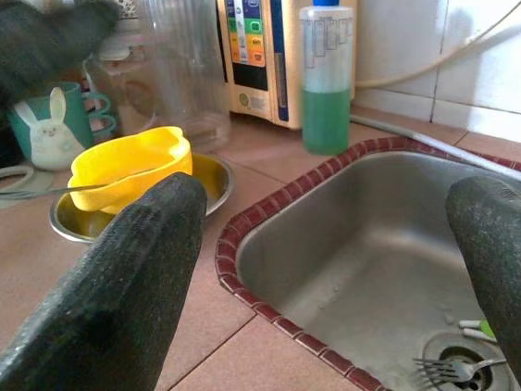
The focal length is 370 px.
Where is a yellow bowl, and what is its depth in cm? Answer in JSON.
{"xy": [130, 164], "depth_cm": 39.2}
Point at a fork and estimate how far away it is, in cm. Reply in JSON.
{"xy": [445, 369], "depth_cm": 37.8}
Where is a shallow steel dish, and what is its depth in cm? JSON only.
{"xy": [214, 180], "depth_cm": 38.6}
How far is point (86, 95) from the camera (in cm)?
46.1
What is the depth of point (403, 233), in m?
0.513
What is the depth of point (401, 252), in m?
0.509
